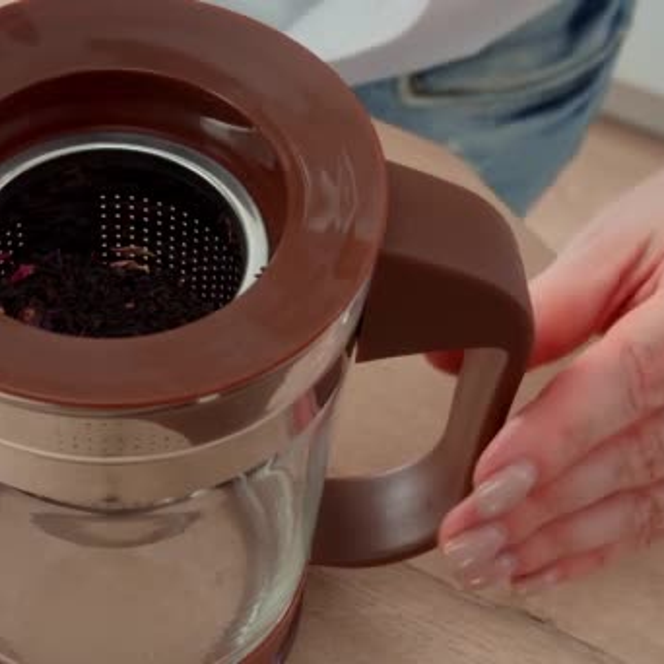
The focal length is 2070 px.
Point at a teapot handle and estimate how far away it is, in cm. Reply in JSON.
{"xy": [426, 315], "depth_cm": 44.7}
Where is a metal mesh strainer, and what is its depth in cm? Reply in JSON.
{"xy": [113, 216], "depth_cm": 48.3}
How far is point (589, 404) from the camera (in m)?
0.53
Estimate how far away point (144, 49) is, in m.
0.46
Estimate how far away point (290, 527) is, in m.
0.52
